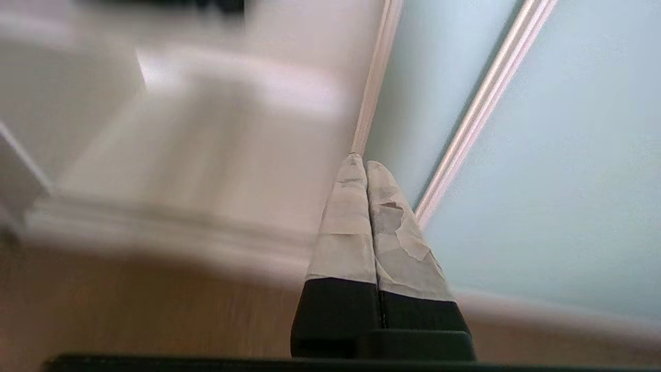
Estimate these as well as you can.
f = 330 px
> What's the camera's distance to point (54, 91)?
75.4 centimetres
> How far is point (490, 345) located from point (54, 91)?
118.7 centimetres
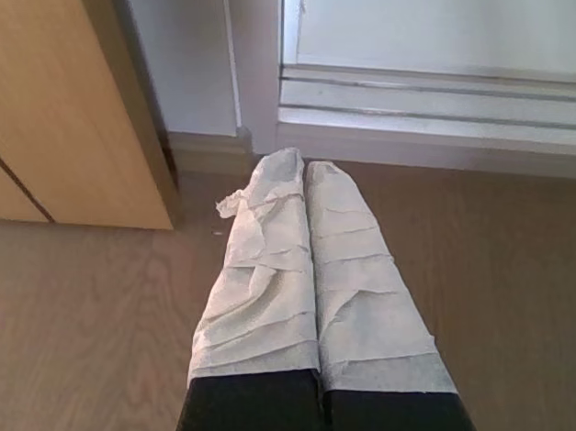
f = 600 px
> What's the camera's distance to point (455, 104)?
73.8 centimetres
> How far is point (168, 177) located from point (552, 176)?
48.1 centimetres
